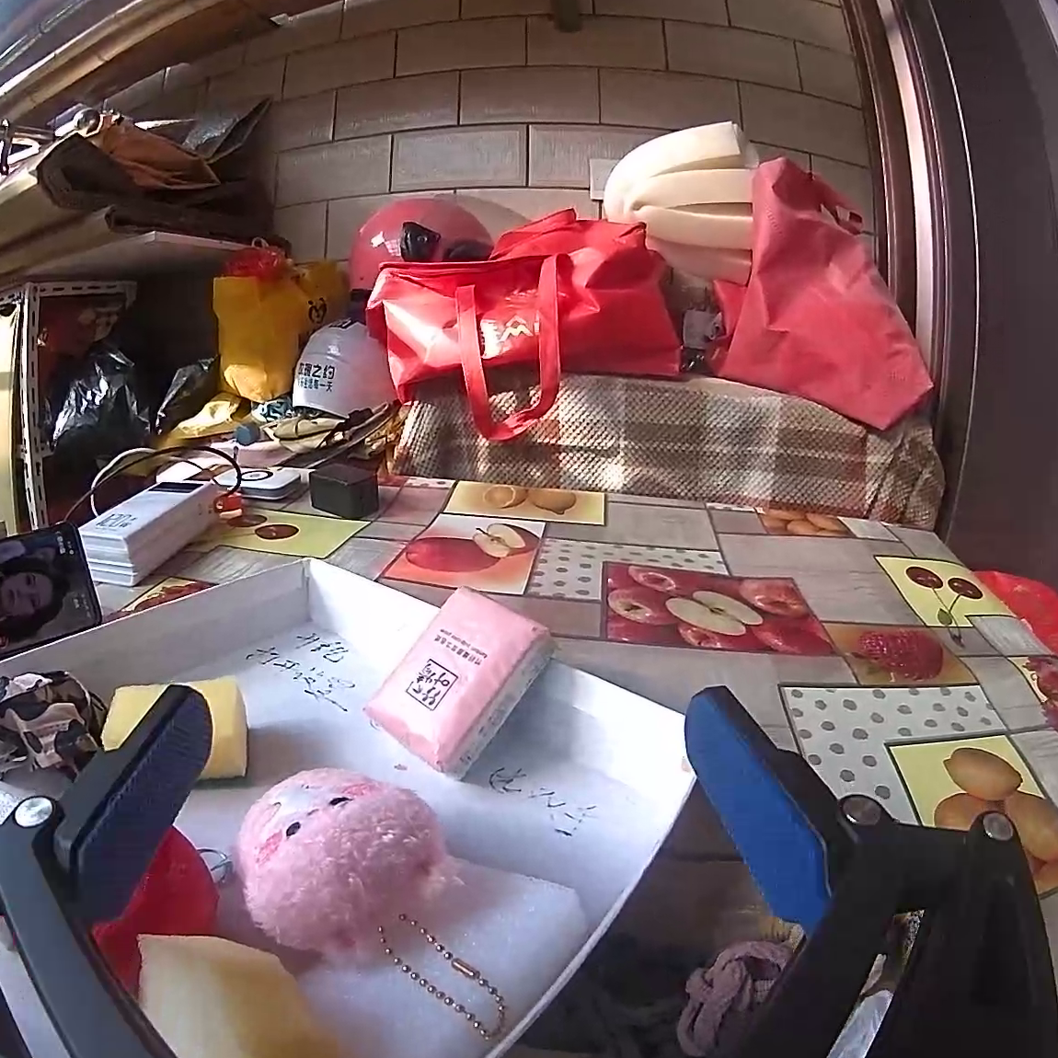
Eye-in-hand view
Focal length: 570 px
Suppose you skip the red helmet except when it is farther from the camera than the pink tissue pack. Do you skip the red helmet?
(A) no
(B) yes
(A) no
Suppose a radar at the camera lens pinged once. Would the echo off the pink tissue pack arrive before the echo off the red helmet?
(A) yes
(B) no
(A) yes
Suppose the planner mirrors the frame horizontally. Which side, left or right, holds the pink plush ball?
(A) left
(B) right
(B) right
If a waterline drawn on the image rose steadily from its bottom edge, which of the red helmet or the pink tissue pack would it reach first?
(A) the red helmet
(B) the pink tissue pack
(B) the pink tissue pack
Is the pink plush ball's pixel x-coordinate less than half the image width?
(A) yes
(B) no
(A) yes
